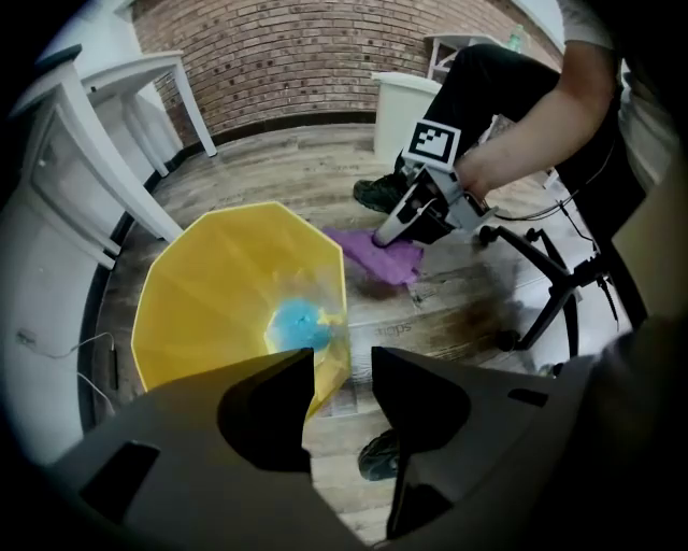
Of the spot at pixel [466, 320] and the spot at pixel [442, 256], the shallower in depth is the spot at pixel [466, 320].
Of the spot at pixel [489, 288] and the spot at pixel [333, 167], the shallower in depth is the spot at pixel [489, 288].
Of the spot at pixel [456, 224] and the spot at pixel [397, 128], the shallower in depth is the spot at pixel [456, 224].
